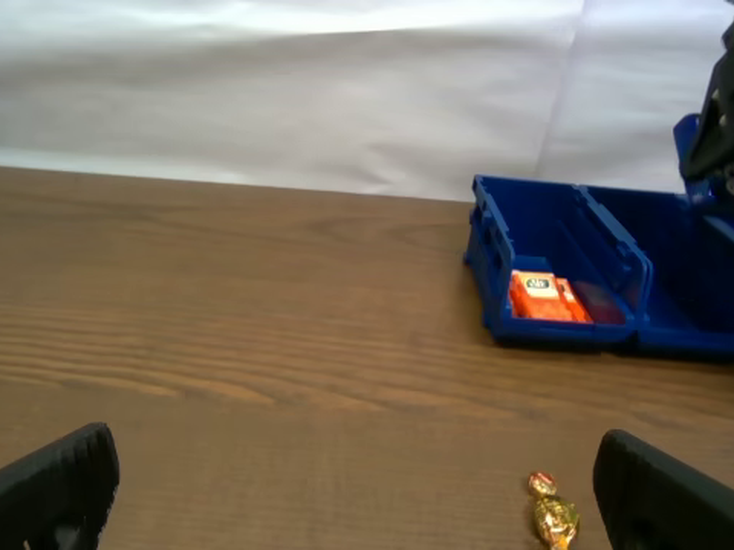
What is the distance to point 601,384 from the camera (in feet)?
1.194

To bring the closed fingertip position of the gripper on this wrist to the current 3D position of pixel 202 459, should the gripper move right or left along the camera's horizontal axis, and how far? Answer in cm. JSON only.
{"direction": "left", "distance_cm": 9.0}

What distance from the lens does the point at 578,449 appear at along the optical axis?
1.021 ft

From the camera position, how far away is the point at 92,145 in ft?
1.955

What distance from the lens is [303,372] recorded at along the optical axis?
0.346 metres

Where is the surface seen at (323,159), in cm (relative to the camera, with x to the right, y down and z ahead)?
(-5.3, -13.8, 59.4)

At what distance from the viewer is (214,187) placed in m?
0.598

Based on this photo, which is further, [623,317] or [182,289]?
[182,289]

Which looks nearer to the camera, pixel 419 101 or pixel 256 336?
pixel 256 336

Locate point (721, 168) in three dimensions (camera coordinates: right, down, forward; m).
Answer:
(0.238, -0.072, 0.342)

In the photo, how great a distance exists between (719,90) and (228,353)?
373mm

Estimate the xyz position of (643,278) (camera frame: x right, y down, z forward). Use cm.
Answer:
(19.4, 0.3, 35.6)

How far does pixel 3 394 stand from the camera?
11.92 inches

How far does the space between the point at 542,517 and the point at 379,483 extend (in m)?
0.086

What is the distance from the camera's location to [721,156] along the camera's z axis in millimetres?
331

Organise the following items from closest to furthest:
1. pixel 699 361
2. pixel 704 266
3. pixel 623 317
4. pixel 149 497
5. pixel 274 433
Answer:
1. pixel 149 497
2. pixel 274 433
3. pixel 623 317
4. pixel 699 361
5. pixel 704 266

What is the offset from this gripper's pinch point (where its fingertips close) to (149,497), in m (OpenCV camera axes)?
(-0.112, 0.082, 0.160)

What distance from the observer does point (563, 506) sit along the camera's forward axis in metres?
0.260

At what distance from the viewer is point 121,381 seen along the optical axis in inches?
12.71

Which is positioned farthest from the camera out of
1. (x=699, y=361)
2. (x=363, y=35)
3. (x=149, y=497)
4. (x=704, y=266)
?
(x=363, y=35)

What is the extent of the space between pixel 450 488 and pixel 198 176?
487 millimetres

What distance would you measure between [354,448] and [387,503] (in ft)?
0.130

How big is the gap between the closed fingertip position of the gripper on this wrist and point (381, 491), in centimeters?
19.7

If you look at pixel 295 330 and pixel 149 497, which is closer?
pixel 149 497

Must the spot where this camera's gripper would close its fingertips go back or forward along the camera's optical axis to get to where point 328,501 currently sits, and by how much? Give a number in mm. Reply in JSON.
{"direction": "forward", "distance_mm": 169}

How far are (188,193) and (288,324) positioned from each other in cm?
27.6

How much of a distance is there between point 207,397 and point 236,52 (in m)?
0.395
